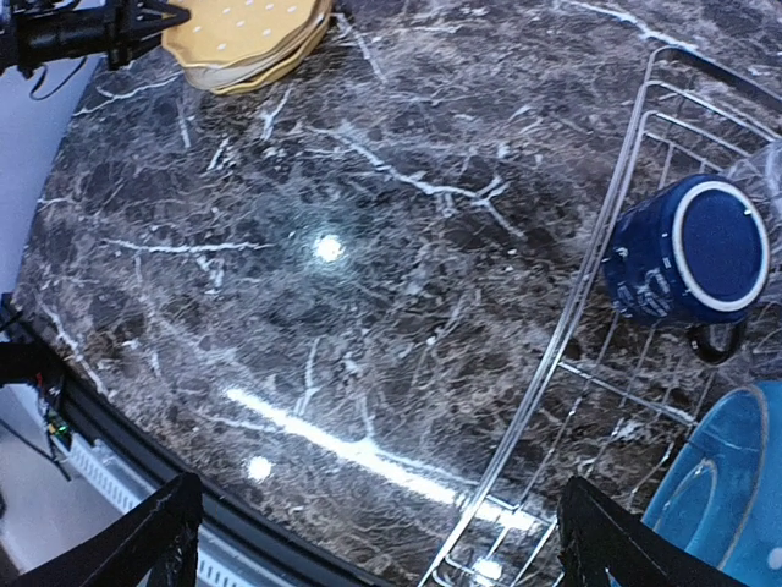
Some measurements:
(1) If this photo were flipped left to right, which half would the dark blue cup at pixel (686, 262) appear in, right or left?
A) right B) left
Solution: B
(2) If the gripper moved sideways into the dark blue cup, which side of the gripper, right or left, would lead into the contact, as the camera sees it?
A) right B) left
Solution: A
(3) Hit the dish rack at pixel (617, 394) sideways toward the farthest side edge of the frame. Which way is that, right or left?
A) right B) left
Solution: B
